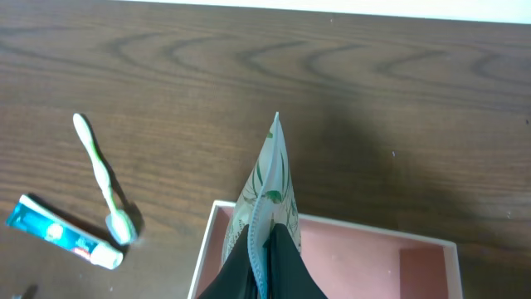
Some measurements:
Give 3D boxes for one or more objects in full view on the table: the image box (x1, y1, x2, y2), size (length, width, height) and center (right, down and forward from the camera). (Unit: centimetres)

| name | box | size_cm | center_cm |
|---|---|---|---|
| green white brush | [73, 113, 138, 245] | [18.4, 2.2, 2.3] | [-19.2, 2.8, 30.8] |
| blue toothpaste tube | [6, 194, 123, 270] | [14.4, 3.1, 1.9] | [-21.4, 9.2, 28.5] |

